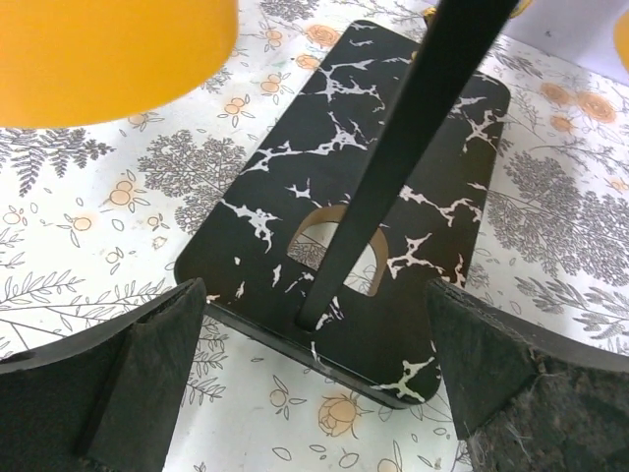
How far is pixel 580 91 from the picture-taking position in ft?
1.167

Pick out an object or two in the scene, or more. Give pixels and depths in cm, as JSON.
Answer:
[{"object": "dark bar", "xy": [394, 147], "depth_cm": 7.9}]

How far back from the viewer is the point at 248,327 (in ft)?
0.592

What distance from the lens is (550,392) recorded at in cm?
7.1

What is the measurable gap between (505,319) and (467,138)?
0.636 ft

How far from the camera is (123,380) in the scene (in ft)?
0.289

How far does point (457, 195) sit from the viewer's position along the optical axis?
0.783 feet

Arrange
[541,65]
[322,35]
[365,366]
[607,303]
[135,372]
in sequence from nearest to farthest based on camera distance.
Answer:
[135,372] < [365,366] < [607,303] < [322,35] < [541,65]

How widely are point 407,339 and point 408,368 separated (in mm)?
14

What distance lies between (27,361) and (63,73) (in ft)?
0.177

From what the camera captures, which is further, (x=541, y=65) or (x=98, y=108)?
(x=541, y=65)

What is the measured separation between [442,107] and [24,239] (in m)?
0.214

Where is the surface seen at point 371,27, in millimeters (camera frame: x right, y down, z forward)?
(42, -170, 305)

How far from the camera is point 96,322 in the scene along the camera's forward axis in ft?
0.597

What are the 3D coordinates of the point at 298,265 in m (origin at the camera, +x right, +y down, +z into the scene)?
(-0.010, 0.012, 0.195)

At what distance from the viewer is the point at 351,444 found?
17.8 centimetres

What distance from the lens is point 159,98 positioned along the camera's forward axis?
78 mm

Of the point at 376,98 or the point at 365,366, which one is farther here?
the point at 376,98
